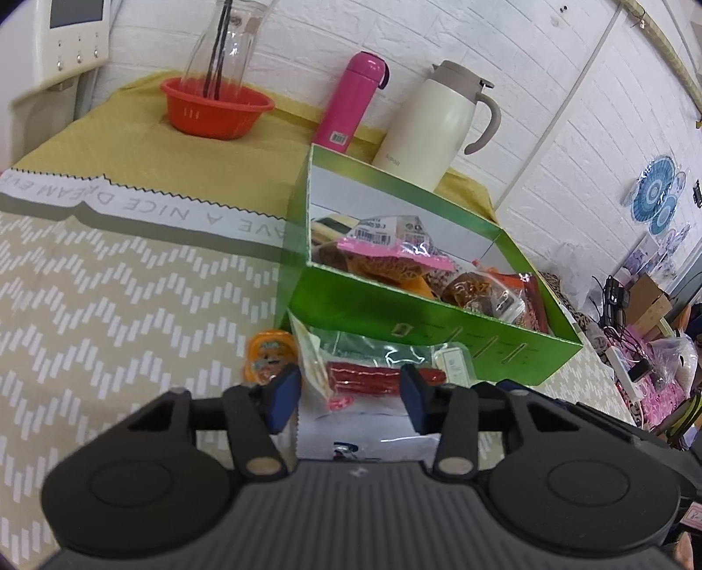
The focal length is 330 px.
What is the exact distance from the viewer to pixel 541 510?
42 millimetres

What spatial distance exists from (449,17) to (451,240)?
454 mm

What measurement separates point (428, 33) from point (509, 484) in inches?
26.27

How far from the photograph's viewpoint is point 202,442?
135 millimetres

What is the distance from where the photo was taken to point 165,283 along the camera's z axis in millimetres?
193

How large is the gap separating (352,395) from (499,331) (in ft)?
0.391

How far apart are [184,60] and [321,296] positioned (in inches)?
21.72

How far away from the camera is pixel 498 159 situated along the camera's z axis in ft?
2.243

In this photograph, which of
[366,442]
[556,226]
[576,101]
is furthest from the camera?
[556,226]

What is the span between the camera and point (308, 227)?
187 mm

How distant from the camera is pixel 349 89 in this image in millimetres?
461

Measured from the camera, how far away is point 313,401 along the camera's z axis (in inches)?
6.54

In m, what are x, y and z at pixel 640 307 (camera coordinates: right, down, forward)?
(1.281, 0.072, 1.095)

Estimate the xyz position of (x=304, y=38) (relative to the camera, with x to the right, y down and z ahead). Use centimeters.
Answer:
(-10.0, -44.0, 43.5)

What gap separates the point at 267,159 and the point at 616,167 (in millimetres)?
1009

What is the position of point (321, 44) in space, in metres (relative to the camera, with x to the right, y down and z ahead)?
(-0.071, -0.433, 0.450)

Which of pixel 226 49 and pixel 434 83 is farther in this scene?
pixel 434 83

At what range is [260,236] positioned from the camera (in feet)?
0.908

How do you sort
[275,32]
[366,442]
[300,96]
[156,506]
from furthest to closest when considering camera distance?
[300,96], [275,32], [366,442], [156,506]

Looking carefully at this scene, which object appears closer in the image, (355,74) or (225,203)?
(225,203)

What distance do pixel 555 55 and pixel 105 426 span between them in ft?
2.995

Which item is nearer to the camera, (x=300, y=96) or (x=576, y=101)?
(x=300, y=96)

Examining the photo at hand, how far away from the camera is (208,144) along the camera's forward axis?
1.215 feet
